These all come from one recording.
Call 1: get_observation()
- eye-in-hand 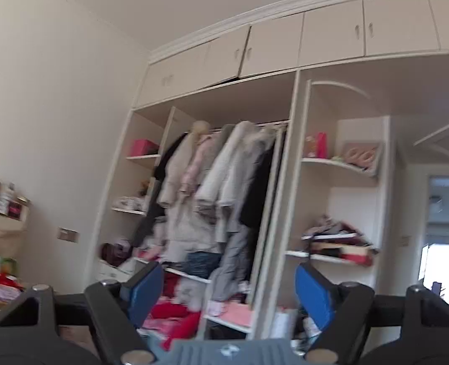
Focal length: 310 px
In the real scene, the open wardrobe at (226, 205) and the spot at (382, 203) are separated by 0.82 metres, point to point.
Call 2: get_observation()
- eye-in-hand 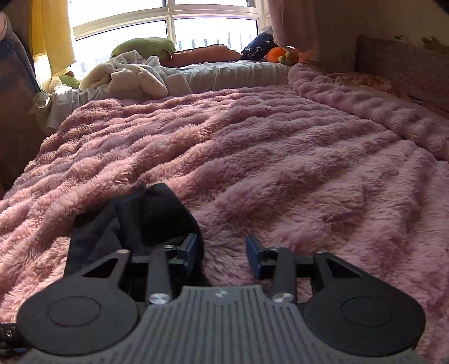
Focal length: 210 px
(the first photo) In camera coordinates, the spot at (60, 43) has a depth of 2.06 metres.
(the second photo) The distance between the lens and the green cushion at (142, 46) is 0.91 metres.
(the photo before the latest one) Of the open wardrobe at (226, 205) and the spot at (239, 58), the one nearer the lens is the open wardrobe at (226, 205).
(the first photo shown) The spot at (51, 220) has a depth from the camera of 2.05 metres.
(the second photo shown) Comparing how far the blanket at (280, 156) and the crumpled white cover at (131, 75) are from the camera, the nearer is the blanket.
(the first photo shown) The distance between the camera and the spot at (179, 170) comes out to 1.95 metres.
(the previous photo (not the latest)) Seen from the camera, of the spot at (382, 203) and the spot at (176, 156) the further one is the spot at (176, 156).
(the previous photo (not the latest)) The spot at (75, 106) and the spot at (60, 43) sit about 0.56 metres from each other.
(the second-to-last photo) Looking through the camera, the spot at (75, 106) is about 2.21 metres away.
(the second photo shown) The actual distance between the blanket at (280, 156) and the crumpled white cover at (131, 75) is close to 0.73 metres.
